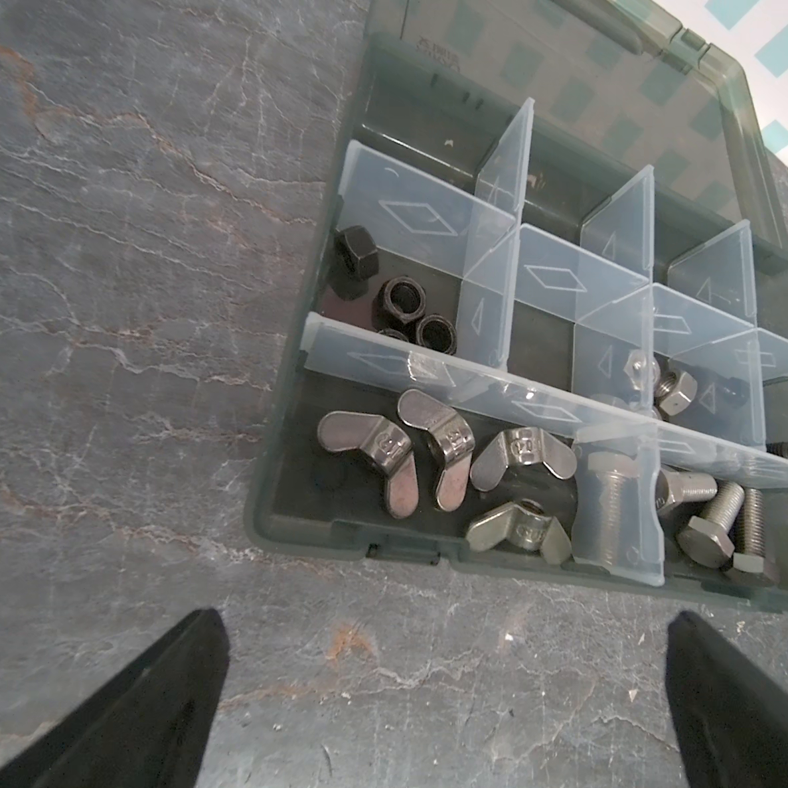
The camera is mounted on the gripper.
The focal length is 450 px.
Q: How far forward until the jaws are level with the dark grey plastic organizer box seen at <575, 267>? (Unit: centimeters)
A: approximately 14.6 cm
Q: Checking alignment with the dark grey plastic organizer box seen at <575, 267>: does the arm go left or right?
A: right
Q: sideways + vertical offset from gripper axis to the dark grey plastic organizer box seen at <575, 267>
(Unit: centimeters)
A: 6.5 cm right; 4.0 cm up
